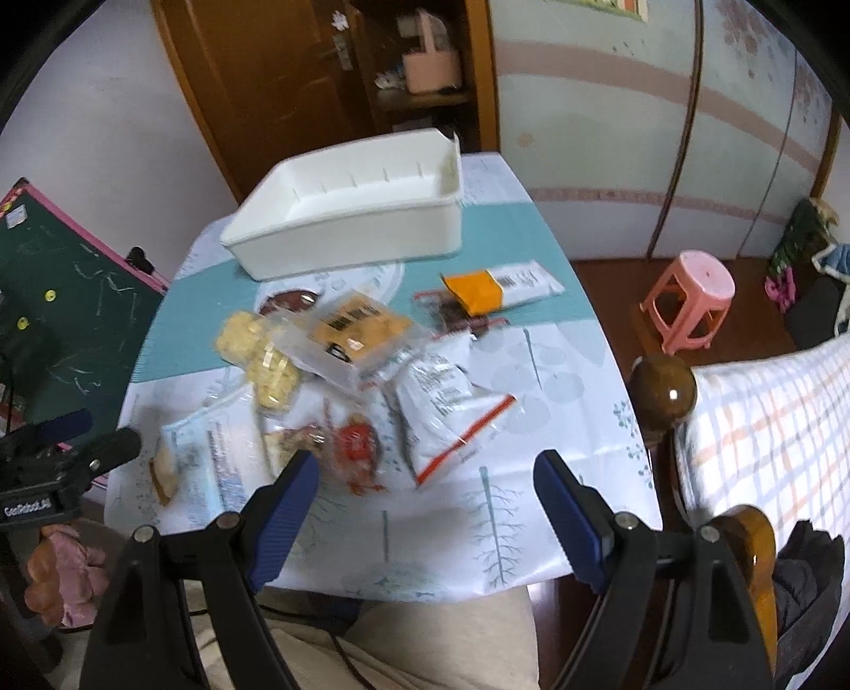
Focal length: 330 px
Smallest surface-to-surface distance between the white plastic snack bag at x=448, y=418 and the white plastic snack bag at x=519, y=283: 6.2 centimeters
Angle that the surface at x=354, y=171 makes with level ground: 87°
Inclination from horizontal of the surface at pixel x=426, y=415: 32°
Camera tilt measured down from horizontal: 54°
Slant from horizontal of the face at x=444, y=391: 20°
